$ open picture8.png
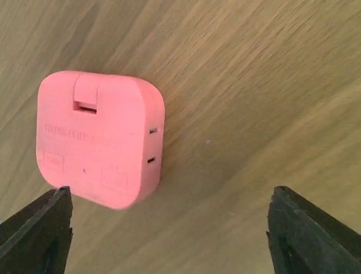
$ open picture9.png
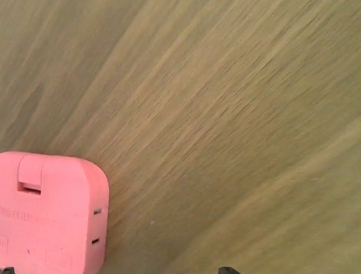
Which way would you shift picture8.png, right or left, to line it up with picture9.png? left
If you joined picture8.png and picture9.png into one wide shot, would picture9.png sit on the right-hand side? yes
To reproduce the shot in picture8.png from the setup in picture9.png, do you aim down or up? down
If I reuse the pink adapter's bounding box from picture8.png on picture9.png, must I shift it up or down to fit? down
